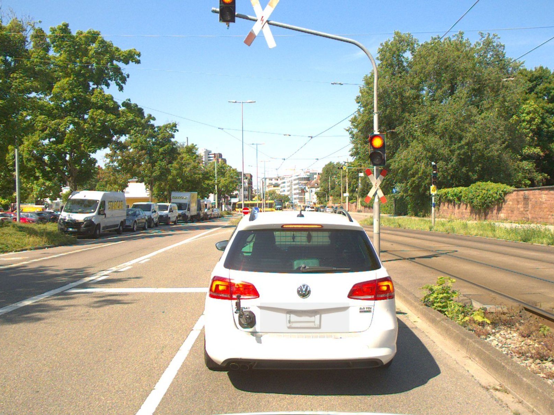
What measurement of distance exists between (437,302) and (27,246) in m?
19.5

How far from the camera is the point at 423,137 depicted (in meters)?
50.7

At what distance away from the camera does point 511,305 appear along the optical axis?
24.5 ft

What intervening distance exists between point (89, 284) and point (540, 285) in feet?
27.0

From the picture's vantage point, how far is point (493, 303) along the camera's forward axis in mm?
7676

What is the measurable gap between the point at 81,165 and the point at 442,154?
1246 inches

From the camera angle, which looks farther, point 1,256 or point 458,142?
point 458,142

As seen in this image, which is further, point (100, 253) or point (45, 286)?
point (100, 253)

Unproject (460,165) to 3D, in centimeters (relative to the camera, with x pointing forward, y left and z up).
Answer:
(5165, -1712, 374)

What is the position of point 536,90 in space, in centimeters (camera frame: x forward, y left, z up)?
(7875, -3701, 1593)

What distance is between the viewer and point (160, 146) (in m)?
55.8

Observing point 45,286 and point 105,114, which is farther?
point 105,114

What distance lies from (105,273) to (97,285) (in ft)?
5.89

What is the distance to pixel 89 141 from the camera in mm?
35351

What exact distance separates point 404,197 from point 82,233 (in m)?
36.0

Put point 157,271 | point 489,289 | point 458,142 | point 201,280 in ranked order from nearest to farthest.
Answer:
point 489,289 → point 201,280 → point 157,271 → point 458,142

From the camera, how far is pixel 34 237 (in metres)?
24.0

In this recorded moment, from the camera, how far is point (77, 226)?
29.8 metres

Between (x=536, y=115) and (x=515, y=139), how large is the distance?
19.7 meters

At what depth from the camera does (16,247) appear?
72.8ft

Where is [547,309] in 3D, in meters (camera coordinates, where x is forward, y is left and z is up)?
(7.25, -3.55, -1.28)

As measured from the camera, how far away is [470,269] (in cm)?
1161

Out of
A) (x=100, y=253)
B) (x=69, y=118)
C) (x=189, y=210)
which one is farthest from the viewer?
(x=189, y=210)
